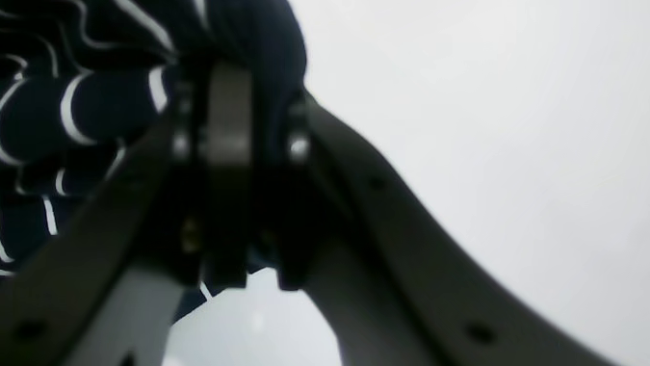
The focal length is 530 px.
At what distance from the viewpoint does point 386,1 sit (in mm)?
279

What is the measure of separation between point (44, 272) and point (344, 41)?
0.775ft

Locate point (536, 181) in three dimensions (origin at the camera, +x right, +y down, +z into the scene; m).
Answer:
(0.114, -0.002, 0.309)

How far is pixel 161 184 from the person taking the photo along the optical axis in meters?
0.080

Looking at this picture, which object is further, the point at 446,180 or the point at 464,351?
the point at 446,180

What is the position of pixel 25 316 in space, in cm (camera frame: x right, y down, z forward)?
(-3.3, 1.5, 5.5)

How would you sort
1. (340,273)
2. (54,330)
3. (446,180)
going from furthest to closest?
(446,180)
(340,273)
(54,330)

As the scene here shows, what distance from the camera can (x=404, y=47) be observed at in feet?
0.932

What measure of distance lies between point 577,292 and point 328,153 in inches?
11.01

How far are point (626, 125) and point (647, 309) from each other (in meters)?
0.107

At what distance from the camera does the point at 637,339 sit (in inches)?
13.23

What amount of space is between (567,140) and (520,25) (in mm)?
68

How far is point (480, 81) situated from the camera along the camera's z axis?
0.966ft

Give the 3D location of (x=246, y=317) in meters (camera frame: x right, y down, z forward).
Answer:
(-0.045, 0.073, 0.293)

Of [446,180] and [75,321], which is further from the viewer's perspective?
[446,180]

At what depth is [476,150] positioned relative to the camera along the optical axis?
0.984ft

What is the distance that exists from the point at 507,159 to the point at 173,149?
0.250 meters

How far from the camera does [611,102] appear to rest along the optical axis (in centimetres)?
31.0

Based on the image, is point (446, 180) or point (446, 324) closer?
point (446, 324)

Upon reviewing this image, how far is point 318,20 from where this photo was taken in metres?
0.273

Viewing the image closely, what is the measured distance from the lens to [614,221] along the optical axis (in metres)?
0.322

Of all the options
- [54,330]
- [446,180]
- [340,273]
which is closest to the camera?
[54,330]
